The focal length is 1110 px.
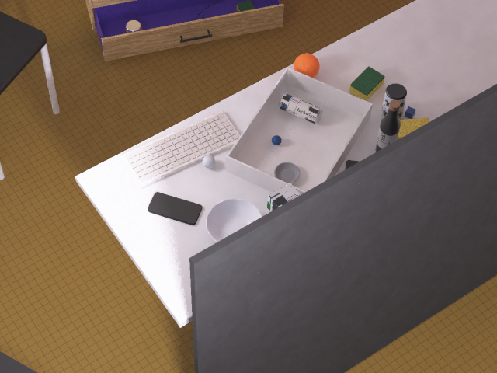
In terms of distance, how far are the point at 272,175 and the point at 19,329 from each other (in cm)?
124.1

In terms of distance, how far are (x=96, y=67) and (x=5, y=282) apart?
3.539 feet

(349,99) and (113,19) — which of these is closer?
(349,99)

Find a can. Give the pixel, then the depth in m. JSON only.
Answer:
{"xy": [396, 95], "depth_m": 3.400}

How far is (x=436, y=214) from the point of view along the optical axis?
131.21 inches

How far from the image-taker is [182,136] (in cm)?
342.9

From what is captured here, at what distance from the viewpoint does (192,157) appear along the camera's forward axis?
3383mm

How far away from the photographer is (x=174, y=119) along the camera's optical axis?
14.975 feet

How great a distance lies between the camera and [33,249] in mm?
4205

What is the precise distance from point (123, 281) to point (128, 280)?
0.058 feet

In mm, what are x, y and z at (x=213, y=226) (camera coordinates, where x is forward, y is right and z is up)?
(3246, -101, -117)

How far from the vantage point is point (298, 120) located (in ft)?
11.440

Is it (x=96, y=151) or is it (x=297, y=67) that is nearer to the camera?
(x=297, y=67)

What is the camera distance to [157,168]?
132.18 inches

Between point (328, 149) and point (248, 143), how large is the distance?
9.89 inches

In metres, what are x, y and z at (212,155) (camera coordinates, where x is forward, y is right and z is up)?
(3.406, -0.111, 0.097)

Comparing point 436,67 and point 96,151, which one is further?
point 96,151

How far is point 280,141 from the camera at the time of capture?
3415 millimetres

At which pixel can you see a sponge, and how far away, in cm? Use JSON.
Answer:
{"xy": [366, 83], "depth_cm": 353.2}
